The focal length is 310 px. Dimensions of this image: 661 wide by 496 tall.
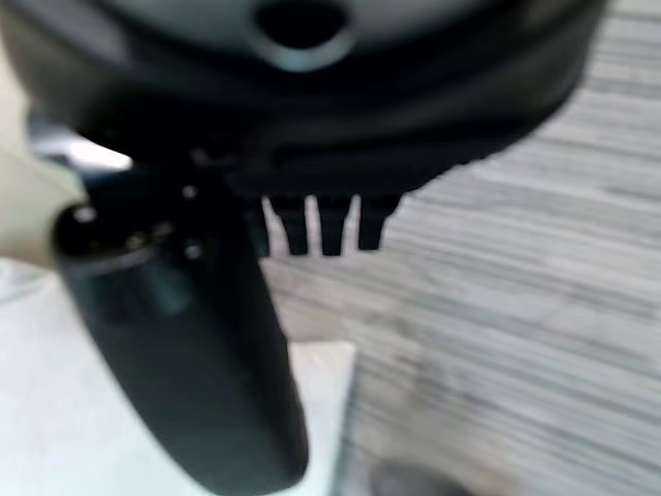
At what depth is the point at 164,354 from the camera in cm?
7.4

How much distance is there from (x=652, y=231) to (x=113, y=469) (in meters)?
0.705

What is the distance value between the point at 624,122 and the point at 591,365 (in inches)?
16.01

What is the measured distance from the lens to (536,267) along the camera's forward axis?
18.52 inches

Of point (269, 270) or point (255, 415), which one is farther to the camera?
point (269, 270)

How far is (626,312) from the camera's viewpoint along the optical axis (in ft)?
1.379

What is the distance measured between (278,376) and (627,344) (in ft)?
1.697

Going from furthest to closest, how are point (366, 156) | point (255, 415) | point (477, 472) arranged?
point (477, 472) → point (255, 415) → point (366, 156)

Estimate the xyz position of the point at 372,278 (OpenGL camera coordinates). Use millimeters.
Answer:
(74, -34, -529)

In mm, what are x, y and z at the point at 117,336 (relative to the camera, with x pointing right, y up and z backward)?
(-48, -18, -71)

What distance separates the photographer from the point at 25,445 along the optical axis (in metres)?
0.237

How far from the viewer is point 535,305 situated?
453 millimetres

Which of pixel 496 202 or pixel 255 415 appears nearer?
pixel 255 415

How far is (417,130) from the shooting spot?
0.193 ft

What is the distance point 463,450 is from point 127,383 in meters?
0.458

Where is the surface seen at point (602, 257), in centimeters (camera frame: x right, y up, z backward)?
(39.8, 0.1, -45.2)

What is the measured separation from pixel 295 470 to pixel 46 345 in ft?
0.891

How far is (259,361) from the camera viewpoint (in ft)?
0.298

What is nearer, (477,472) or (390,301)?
(477,472)

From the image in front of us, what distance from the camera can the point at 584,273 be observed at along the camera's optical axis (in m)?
0.451

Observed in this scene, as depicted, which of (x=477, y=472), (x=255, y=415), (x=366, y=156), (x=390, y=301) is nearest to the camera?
(x=366, y=156)

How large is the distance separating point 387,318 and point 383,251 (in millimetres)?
117

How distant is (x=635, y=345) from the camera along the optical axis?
15.91 inches
